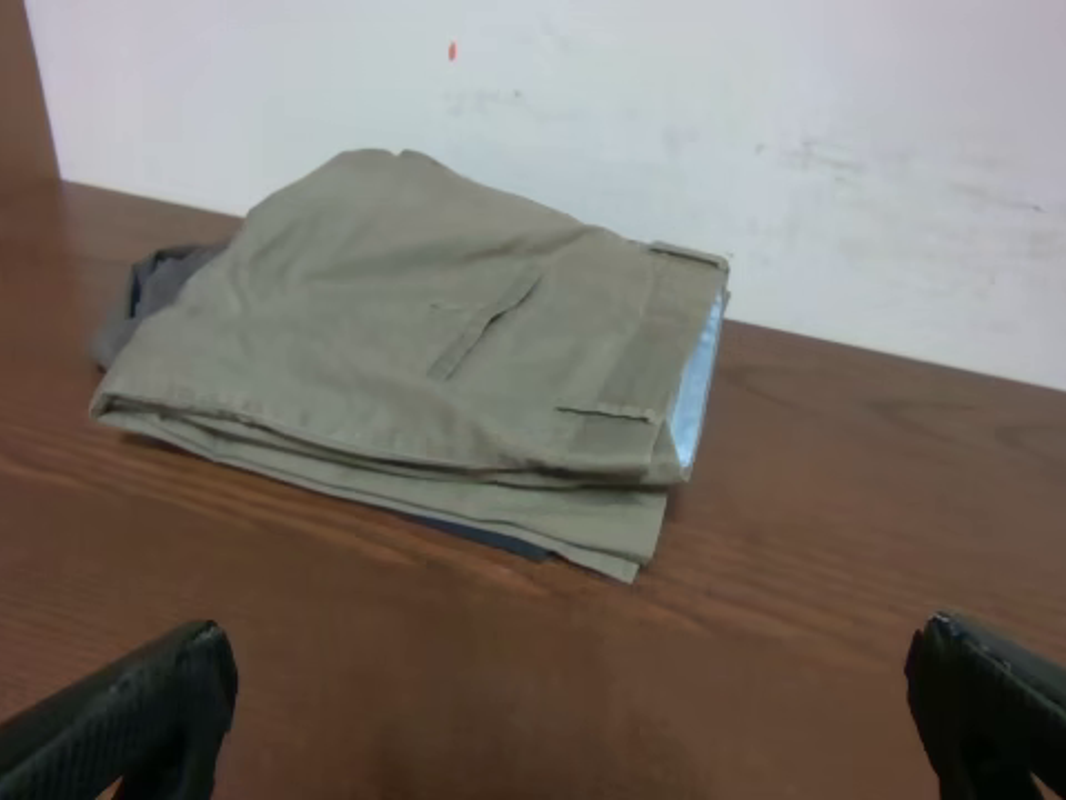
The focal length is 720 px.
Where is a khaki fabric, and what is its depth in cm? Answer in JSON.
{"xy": [418, 354], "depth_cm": 36.3}
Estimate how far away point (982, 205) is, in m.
0.528
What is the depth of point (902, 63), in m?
0.491
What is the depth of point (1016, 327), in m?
0.569
